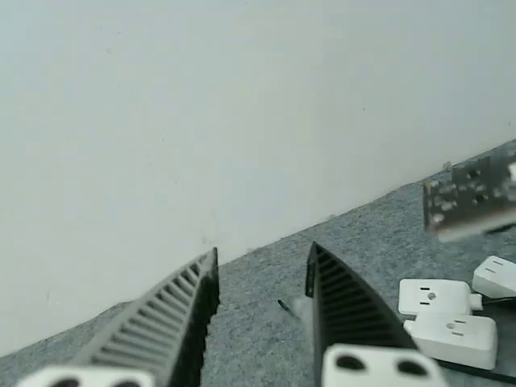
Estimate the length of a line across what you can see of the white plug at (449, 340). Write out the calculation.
True size ≈ 3.2 cm
Edge pixels: (447, 361), (453, 313)
Size in pixels = √((453 - 447)² + (361 - 313)²) = 48 px
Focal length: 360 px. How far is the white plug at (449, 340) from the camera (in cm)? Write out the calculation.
Distance from the camera = focal length × true size / size in pixels = 360 × 3.2 / 48 = 24.0 cm
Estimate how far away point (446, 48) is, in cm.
47.1
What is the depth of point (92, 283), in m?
0.44
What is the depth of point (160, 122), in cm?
41.1
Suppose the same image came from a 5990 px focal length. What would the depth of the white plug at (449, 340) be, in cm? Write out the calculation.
Distance from the camera = focal length × true size / size in pixels = 5990 × 3.2 / 48 = 399.3 cm
